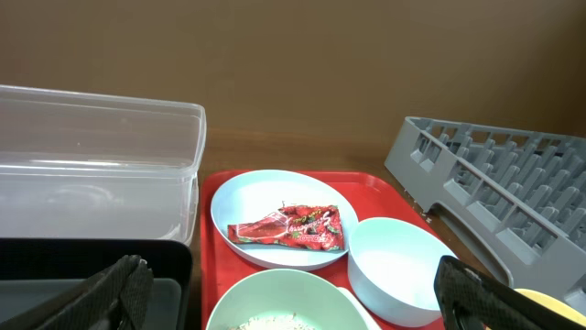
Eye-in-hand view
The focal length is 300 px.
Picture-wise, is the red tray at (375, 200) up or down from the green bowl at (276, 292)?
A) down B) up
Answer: B
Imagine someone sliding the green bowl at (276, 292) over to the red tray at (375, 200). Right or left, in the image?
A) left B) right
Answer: B
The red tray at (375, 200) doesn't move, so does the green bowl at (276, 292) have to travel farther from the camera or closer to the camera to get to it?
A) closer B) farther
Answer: B
